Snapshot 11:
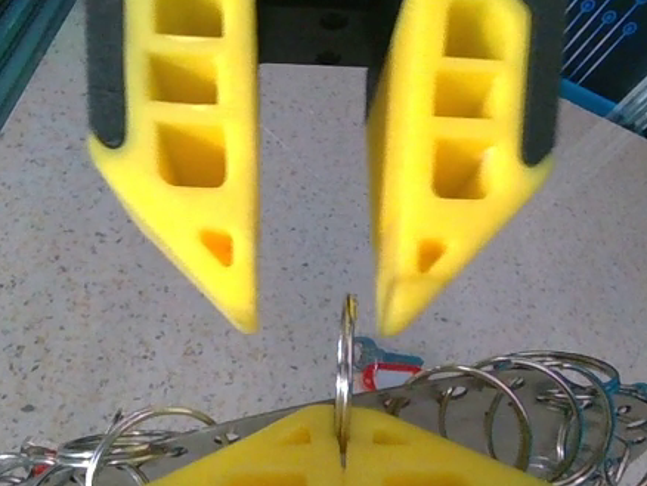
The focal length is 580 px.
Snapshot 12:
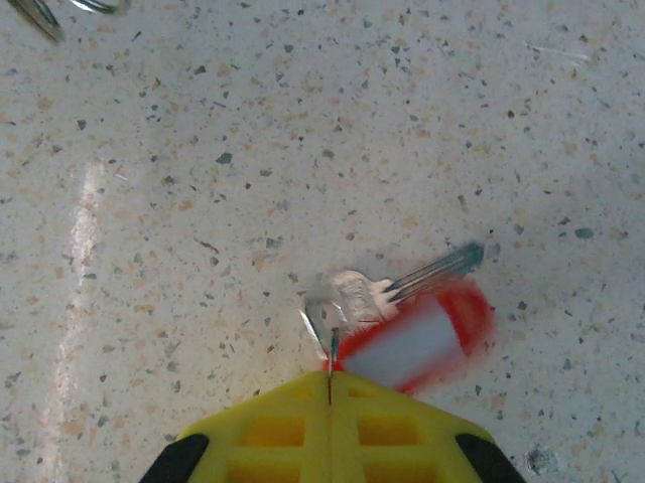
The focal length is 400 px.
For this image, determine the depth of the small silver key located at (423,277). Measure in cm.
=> 11 cm
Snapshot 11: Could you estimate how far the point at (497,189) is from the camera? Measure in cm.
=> 9 cm
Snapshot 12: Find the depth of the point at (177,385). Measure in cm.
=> 10 cm
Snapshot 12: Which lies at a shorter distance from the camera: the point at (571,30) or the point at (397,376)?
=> the point at (397,376)
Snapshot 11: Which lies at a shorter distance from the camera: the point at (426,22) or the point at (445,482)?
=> the point at (445,482)
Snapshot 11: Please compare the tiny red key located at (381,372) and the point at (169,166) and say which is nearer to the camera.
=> the point at (169,166)
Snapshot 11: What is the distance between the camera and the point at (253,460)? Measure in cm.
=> 7 cm
